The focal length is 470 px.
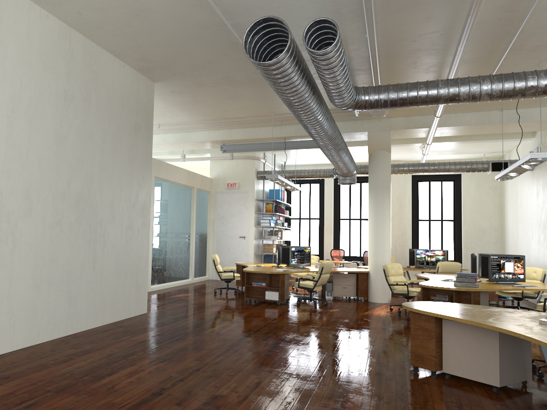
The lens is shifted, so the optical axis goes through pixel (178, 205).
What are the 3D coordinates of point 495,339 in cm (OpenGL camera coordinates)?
(317, -135, -473)

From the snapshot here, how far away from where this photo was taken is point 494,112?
412 inches

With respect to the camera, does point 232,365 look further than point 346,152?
No

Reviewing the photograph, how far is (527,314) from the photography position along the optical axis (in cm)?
506

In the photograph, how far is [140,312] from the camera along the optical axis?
8728 millimetres

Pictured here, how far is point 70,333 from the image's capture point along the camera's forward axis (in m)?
6.86

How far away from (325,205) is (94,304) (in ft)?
43.4

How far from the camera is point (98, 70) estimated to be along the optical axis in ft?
24.6

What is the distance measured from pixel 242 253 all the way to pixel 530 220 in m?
8.07

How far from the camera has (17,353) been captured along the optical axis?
18.8ft

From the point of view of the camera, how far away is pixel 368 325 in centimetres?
826

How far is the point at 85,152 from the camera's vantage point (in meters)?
7.17

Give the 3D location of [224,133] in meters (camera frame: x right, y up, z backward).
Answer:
(1.26, 1.98, -13.06)

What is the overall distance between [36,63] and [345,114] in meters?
7.64

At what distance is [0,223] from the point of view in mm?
5629

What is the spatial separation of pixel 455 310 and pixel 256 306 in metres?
5.36

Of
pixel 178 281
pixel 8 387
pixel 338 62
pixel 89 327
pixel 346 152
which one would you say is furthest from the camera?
pixel 178 281

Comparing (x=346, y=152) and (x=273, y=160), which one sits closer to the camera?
(x=346, y=152)

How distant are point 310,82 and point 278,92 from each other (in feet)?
1.41

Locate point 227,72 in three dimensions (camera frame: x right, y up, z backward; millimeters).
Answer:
(882, 2391, -8534)

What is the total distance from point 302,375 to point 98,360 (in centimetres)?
230

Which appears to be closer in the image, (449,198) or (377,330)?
(377,330)

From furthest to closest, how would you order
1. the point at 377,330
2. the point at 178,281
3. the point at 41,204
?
the point at 178,281 → the point at 377,330 → the point at 41,204
